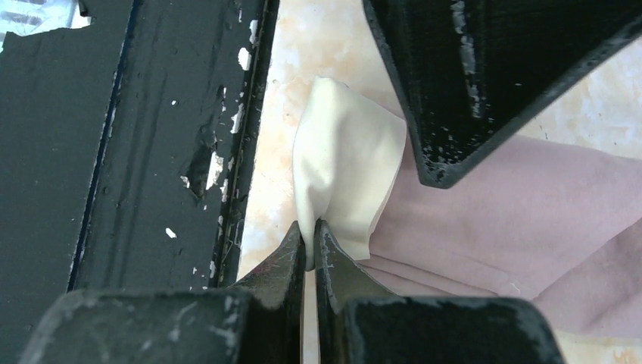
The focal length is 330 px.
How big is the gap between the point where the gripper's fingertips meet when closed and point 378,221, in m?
0.035

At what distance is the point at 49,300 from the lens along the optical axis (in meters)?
0.144

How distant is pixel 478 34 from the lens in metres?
0.083

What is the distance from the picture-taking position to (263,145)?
6.59 inches

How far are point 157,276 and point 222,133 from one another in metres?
0.075

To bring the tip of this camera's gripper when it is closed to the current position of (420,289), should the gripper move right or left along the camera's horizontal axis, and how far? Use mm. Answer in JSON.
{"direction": "right", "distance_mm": 54}

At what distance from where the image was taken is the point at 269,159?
16.7 cm

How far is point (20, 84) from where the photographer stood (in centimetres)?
15.2

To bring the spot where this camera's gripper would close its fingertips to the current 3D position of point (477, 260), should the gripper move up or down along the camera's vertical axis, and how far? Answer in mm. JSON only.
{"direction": "down", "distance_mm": 18}

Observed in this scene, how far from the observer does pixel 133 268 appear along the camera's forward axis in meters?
0.153

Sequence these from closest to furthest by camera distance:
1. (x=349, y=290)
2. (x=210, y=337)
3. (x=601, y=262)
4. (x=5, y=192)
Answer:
1. (x=210, y=337)
2. (x=349, y=290)
3. (x=5, y=192)
4. (x=601, y=262)

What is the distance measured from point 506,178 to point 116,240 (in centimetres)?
19.7

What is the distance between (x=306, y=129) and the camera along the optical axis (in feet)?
0.453

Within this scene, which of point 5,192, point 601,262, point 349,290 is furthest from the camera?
point 601,262

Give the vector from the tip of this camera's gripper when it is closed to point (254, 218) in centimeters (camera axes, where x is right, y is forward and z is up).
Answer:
(-2.9, 1.4, 0.4)

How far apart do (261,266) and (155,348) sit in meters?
0.065

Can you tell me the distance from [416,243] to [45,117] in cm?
18.8

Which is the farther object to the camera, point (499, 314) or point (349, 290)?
point (349, 290)

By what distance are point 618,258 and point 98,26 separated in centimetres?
29.1

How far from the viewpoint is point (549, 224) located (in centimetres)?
16.7

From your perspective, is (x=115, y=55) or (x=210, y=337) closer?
(x=210, y=337)

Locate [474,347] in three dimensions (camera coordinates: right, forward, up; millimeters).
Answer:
(14, 30, -15)

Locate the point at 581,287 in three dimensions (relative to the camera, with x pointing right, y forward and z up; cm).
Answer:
(13.5, 16.7, -5.3)

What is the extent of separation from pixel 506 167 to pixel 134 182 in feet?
0.620

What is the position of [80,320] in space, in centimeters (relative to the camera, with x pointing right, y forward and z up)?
(-2.3, 3.1, -1.3)

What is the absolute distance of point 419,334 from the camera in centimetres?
3.1

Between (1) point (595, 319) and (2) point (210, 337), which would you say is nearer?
(2) point (210, 337)
